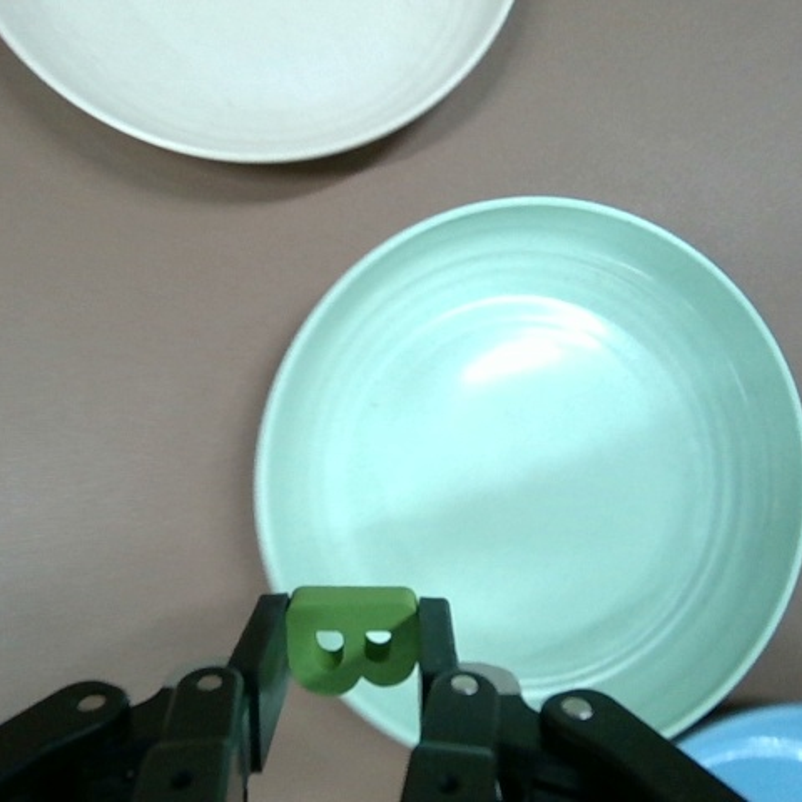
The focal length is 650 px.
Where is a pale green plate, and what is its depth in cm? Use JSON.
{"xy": [533, 421], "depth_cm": 24.7}
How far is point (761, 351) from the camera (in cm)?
23.5
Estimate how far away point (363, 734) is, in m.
0.24
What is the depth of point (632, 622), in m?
0.24
